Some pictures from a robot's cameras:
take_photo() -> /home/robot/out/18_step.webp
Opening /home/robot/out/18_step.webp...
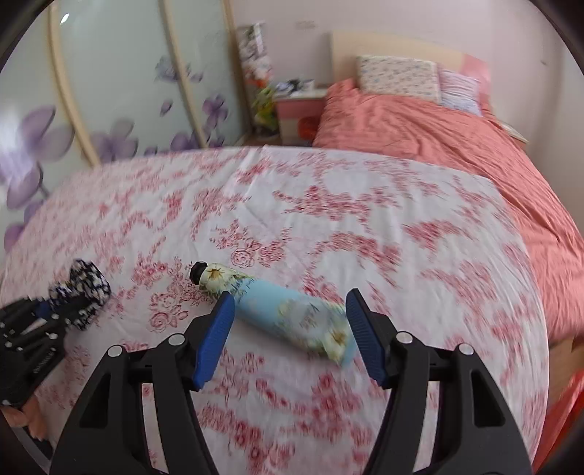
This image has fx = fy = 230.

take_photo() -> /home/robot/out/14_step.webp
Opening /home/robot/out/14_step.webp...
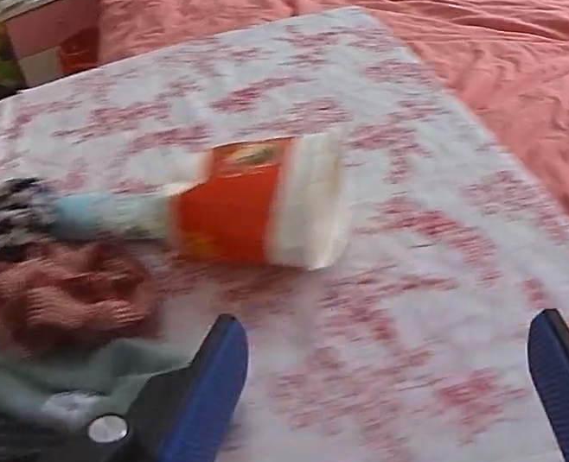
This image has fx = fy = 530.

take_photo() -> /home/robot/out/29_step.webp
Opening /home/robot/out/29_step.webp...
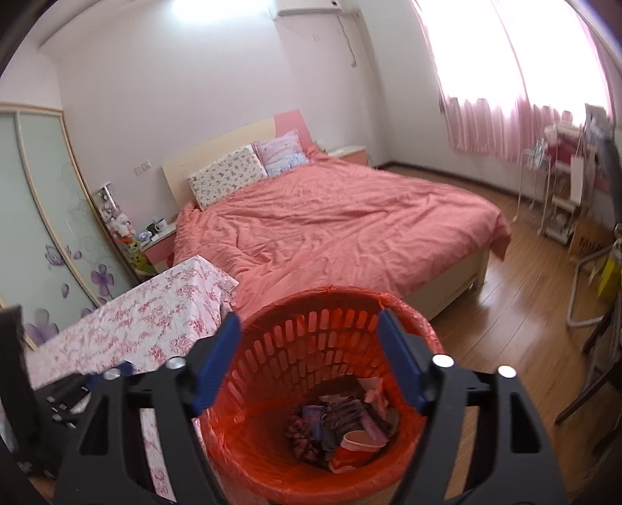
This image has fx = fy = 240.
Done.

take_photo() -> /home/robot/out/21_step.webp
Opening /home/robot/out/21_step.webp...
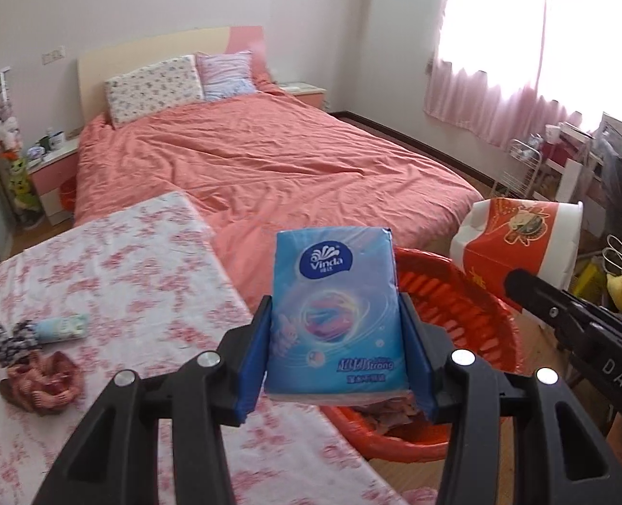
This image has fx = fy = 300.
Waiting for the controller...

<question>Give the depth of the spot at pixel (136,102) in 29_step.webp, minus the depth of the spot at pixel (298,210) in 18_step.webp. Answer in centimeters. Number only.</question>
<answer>129</answer>
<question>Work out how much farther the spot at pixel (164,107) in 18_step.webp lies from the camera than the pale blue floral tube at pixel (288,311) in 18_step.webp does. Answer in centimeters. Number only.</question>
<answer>91</answer>
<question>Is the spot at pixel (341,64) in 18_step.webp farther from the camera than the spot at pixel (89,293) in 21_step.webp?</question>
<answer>Yes</answer>
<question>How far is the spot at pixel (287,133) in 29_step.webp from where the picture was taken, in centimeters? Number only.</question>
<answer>217</answer>
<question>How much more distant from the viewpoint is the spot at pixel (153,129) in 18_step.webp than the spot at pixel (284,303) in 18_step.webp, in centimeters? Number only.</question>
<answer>88</answer>
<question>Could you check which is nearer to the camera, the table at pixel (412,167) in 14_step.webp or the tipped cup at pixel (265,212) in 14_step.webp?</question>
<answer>tipped cup</answer>
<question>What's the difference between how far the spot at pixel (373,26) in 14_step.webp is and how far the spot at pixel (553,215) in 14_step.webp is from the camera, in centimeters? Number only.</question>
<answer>18</answer>
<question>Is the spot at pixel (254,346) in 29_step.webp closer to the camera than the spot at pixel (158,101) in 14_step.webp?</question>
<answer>Yes</answer>
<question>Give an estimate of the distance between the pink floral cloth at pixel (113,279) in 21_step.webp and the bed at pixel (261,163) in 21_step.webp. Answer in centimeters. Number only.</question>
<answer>89</answer>
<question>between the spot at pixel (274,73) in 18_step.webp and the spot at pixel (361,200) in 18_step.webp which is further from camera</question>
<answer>spot at pixel (274,73) in 18_step.webp</answer>
